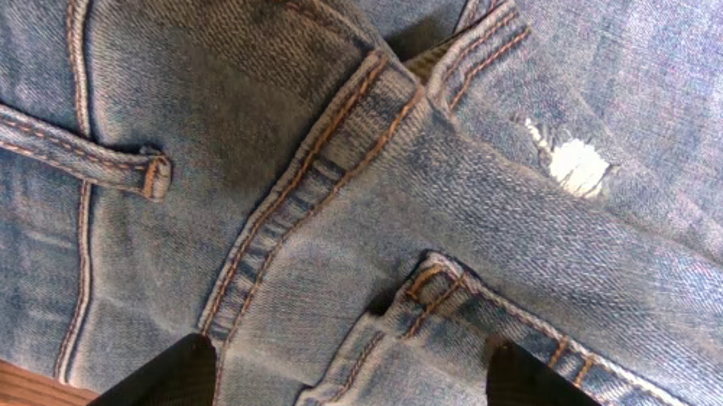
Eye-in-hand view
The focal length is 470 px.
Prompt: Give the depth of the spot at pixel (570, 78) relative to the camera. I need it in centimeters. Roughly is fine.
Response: roughly 16 centimeters

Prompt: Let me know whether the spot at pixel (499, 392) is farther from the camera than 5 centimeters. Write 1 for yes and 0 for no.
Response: 1

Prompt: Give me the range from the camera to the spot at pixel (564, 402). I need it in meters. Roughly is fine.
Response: roughly 0.07 meters

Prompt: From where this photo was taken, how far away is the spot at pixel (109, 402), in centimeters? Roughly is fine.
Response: roughly 6 centimeters

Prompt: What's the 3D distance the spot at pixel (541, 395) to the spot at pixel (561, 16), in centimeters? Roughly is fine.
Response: roughly 13 centimeters

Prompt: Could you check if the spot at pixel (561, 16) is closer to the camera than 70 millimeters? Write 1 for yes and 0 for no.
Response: 0

